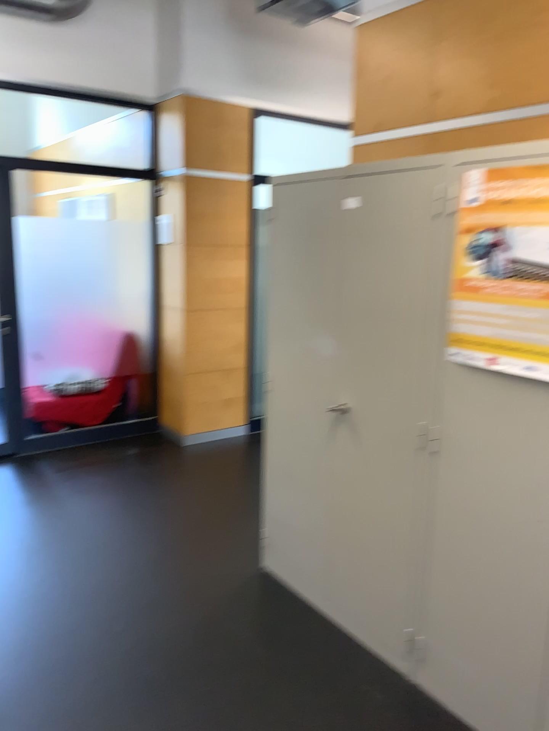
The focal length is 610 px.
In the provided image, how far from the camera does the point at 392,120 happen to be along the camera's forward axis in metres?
2.71

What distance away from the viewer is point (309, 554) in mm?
2672

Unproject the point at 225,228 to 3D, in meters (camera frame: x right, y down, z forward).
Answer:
(-0.38, -1.03, 4.84)

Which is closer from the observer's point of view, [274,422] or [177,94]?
[274,422]

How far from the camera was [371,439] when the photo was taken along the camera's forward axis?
2287 millimetres

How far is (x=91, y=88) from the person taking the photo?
4.41 metres

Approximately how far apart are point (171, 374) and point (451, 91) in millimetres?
3036

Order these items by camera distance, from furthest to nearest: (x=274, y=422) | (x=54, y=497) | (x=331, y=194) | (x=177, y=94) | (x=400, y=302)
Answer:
(x=177, y=94)
(x=54, y=497)
(x=274, y=422)
(x=331, y=194)
(x=400, y=302)

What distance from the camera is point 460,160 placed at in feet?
6.16

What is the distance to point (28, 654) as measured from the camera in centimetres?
237

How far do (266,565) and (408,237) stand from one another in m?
1.75

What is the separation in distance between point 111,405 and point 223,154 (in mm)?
2184

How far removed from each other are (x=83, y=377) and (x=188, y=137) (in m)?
2.01

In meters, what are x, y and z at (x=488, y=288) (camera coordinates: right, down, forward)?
(0.65, -0.21, 1.82)

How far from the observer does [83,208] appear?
4617 mm

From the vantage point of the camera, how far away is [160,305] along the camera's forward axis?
4836mm

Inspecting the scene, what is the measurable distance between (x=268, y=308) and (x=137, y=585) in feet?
4.73

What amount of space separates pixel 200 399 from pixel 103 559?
199cm

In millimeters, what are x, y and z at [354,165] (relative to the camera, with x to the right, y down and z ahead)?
(363, -860, 2721)

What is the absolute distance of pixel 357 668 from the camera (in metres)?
2.33

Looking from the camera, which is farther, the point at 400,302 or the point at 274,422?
the point at 274,422

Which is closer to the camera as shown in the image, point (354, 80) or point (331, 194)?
point (331, 194)

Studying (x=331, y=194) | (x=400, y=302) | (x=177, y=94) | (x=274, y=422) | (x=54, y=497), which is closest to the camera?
(x=400, y=302)
